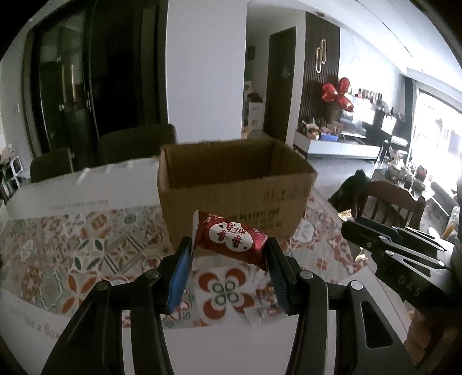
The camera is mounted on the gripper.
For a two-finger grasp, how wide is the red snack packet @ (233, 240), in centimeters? 2.2cm
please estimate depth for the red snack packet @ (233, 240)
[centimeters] 10.5cm
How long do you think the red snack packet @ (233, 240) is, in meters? 0.046m
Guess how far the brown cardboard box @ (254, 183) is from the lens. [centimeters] 21.8cm
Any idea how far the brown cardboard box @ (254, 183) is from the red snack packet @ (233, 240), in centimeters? 12.4cm
